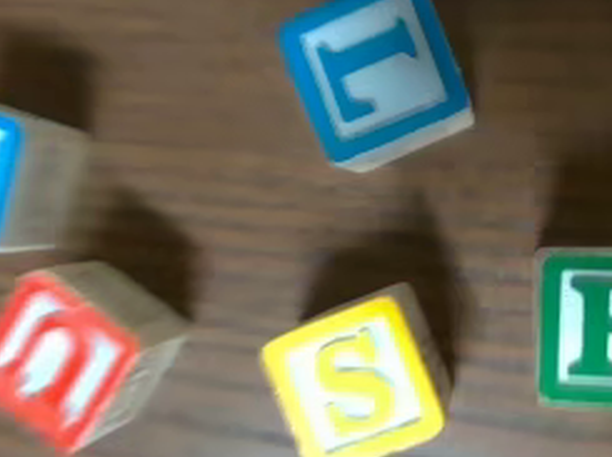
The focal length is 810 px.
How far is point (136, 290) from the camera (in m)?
0.196
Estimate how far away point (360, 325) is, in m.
0.163
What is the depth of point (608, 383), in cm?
15.6
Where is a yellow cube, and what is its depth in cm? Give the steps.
Pixel: (355, 370)
Edge pixels: (332, 313), (387, 452)
Apparent size = √((387 − 332)² + (452 − 313)²) = 149 px
Physical size ≈ 3.0 cm
Distance = focal length × physical size ÷ apparent size = 810 × 3.0 ÷ 149 = 16.3 cm
